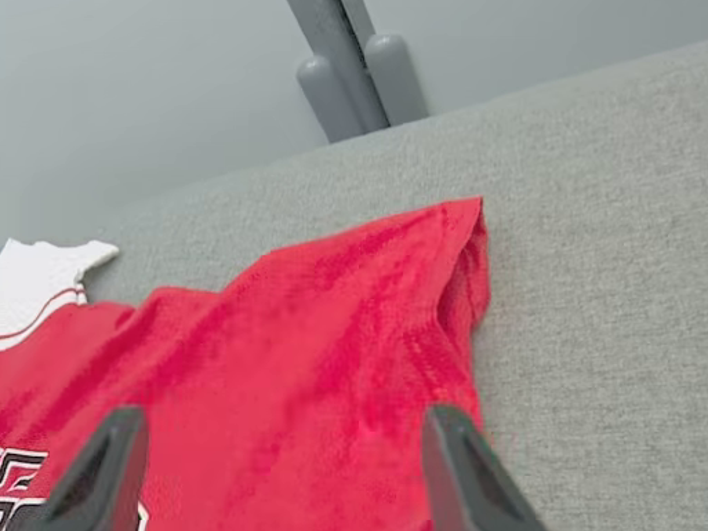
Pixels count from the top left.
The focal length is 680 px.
[request] What's the 3D distance the point at column 652, row 99 to the point at column 253, row 468?
[reply] roughly 24.1cm
[request] Distance from camera to the point at column 617, row 35 minus distance to the point at column 463, row 371: what is it?
[reply] roughly 43.6cm
[request] what is distance of the point at column 623, row 487 to the camera
[reply] roughly 21.2cm
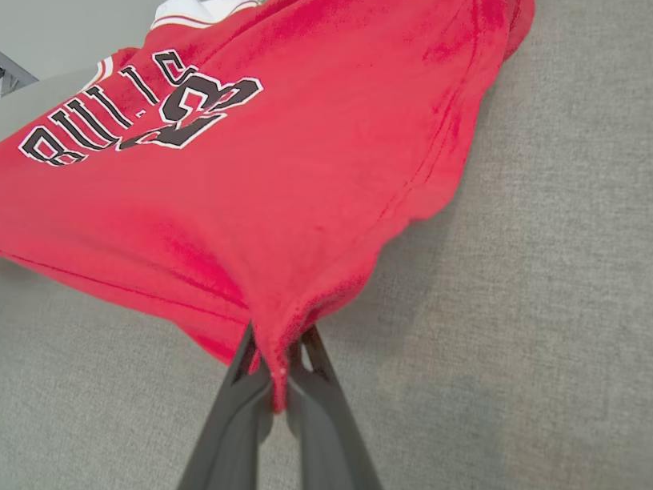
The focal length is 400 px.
[request] What's the 3D distance the point at column 624, row 227 to the point at column 522, row 186?
[reply] roughly 4.3cm
[request] Distance from camera to the point at column 546, row 96 minus distance to the point at column 426, row 388: what is it?
[reply] roughly 5.1cm
[request] what is distance of the point at column 554, row 157 to the camera
[reply] roughly 20.3cm
